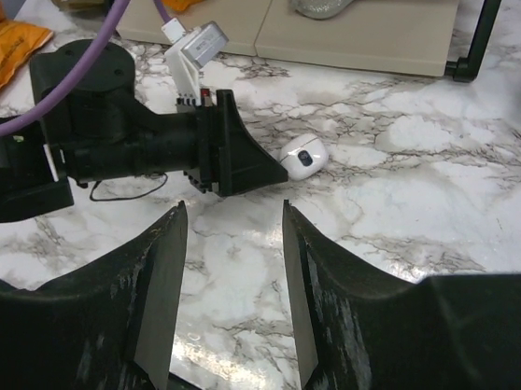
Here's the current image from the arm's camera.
[request] State the distance between the gripper fingertips and the black shelf leg @ (463, 70). Round it.
[reply] around 37 cm
